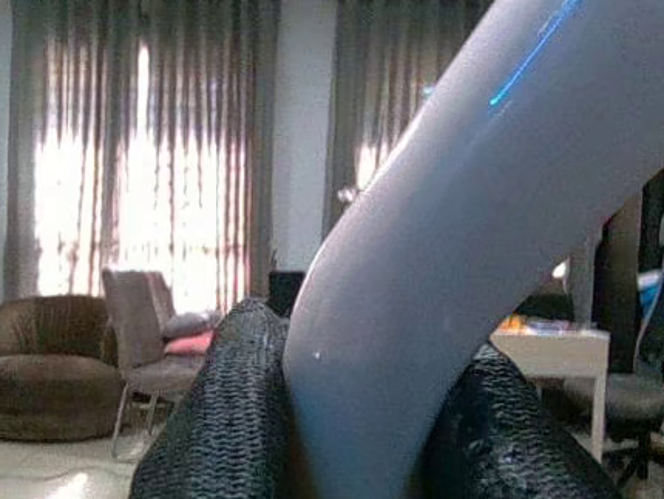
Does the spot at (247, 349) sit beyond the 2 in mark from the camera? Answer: Yep.
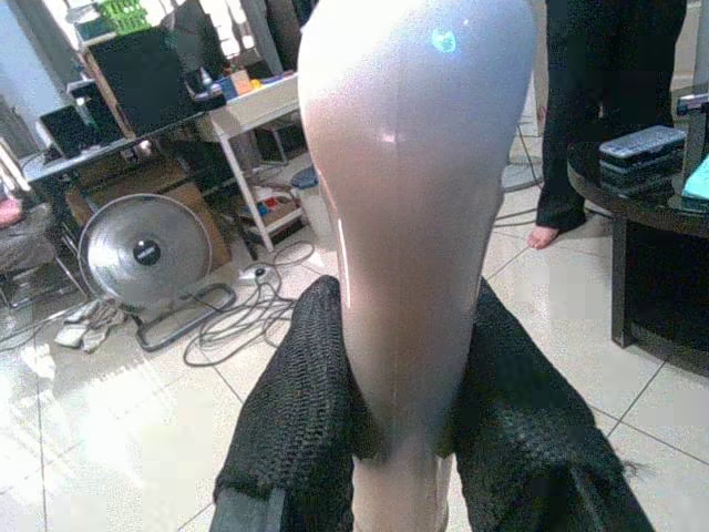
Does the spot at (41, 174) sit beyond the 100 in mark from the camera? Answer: Nope.
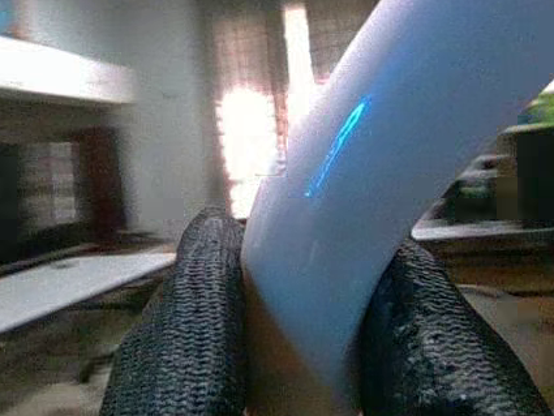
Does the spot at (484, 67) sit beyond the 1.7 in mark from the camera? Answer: Yep.
